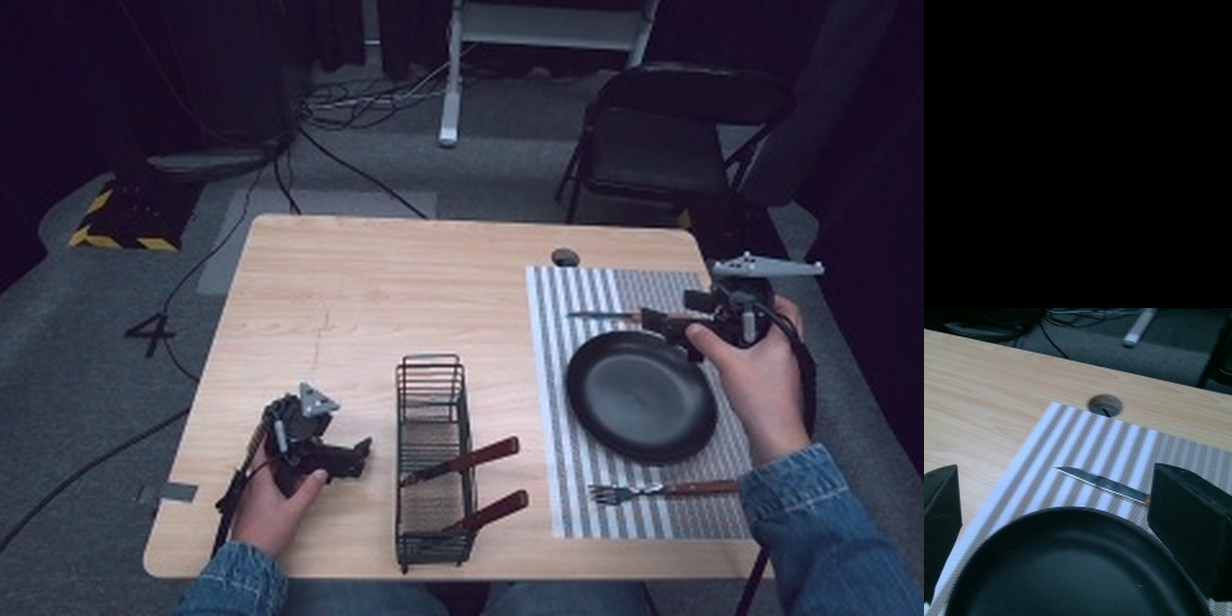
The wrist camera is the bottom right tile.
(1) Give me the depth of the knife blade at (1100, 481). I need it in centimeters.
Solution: 33.0 cm
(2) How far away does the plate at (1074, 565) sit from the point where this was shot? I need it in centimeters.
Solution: 26.5 cm
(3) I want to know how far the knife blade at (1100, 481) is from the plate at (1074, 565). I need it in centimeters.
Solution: 10.3 cm
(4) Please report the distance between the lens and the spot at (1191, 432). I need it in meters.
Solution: 0.384 m
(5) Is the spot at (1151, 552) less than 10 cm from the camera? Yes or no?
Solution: No
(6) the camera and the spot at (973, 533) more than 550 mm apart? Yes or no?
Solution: No
